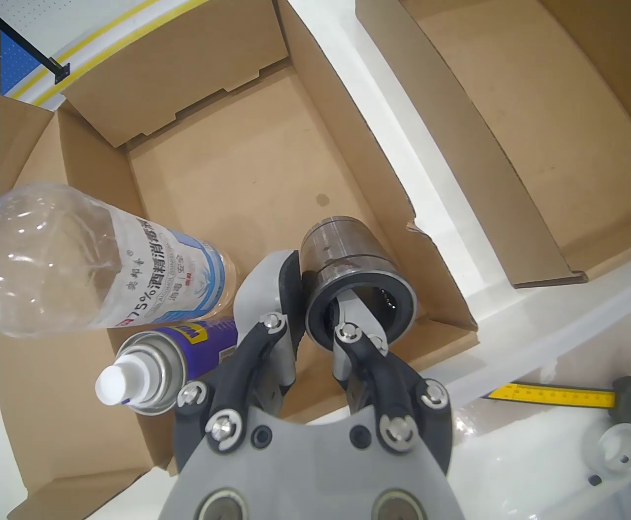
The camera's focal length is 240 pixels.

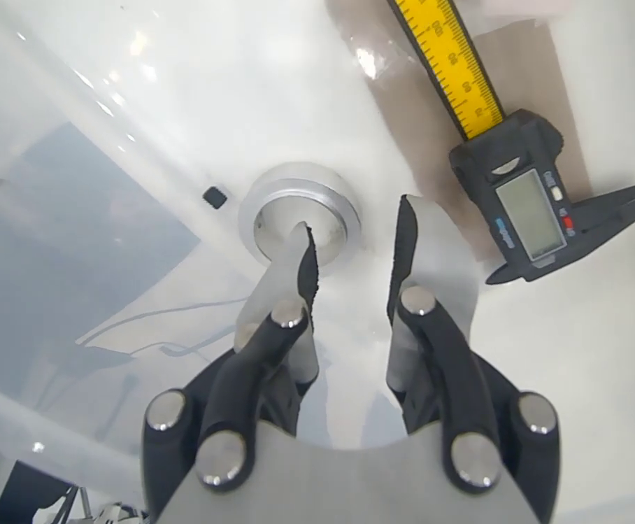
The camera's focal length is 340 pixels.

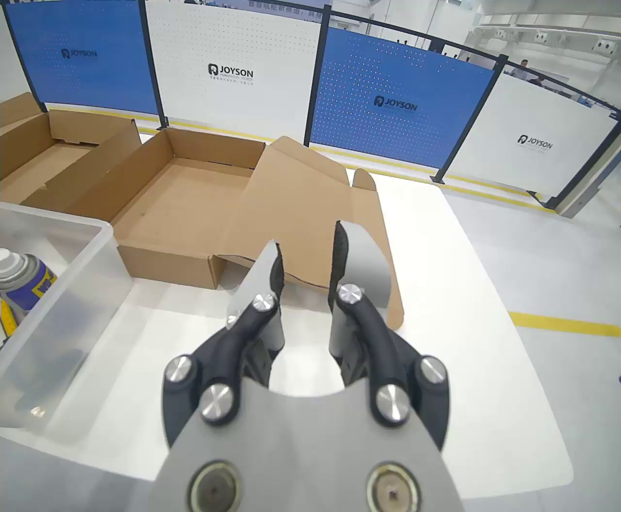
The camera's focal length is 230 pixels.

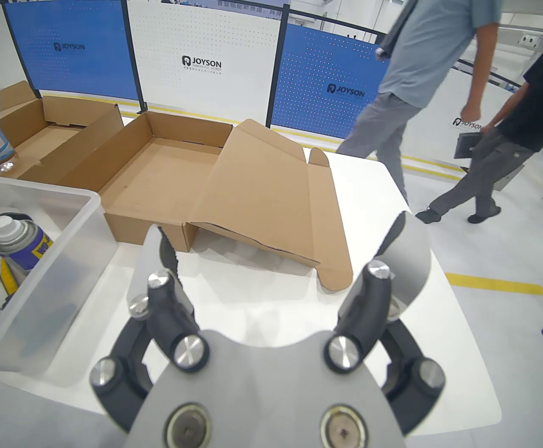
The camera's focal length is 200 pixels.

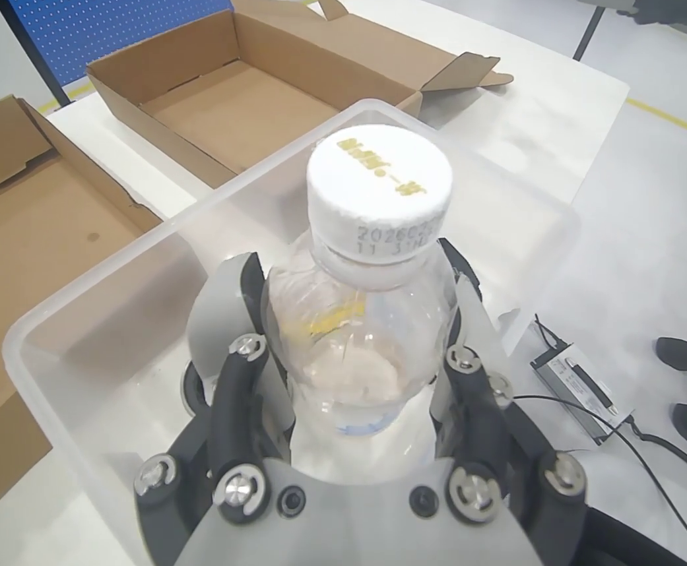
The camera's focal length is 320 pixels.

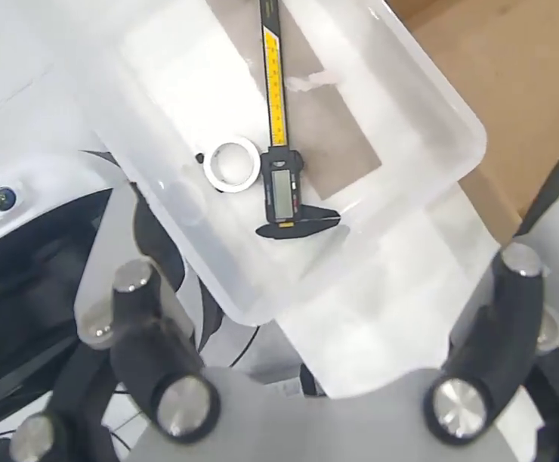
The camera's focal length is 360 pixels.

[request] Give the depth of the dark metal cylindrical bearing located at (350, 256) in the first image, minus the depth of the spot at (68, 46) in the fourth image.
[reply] -173.9 centimetres
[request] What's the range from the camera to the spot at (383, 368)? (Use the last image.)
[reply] around 33.5 centimetres
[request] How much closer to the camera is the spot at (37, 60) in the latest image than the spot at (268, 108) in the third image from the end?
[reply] 111.8 centimetres
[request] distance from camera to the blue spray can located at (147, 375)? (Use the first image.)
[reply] around 10.5 centimetres
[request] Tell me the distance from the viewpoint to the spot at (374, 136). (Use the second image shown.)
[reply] around 11.8 centimetres
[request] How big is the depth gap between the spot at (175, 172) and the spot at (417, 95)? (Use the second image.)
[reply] around 2.8 centimetres
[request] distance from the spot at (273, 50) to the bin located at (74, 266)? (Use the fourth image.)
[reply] around 228.8 centimetres
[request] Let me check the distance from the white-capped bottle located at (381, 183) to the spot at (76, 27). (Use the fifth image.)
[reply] around 248.1 centimetres
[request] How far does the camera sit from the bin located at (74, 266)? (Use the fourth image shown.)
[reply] around 20.9 centimetres
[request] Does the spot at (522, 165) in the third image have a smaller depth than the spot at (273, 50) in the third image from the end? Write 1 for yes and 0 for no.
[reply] 0
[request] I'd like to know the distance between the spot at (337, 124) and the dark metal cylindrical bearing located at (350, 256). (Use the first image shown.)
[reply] around 13.5 centimetres
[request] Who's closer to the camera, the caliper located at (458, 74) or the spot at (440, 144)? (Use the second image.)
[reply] the caliper located at (458, 74)
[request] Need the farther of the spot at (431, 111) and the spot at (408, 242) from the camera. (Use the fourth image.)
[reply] the spot at (431, 111)
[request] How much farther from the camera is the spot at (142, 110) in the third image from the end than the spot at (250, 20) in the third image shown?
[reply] 60.2 centimetres
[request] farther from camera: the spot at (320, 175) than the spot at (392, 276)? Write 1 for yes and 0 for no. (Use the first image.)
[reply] 1
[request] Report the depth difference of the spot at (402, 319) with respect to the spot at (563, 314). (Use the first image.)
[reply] around -5.6 centimetres
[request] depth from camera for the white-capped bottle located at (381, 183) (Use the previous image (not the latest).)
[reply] around 7.4 centimetres
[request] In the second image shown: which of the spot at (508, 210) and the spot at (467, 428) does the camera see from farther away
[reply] the spot at (508, 210)
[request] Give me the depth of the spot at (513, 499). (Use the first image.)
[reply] around 16.7 centimetres
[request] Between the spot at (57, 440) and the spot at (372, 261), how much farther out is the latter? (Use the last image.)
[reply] around 24.3 centimetres
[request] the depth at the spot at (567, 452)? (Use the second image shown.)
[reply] around 26.8 centimetres
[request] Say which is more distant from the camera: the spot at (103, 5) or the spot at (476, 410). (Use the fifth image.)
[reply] the spot at (103, 5)
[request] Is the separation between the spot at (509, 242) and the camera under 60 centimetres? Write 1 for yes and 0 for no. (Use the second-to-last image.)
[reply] 1
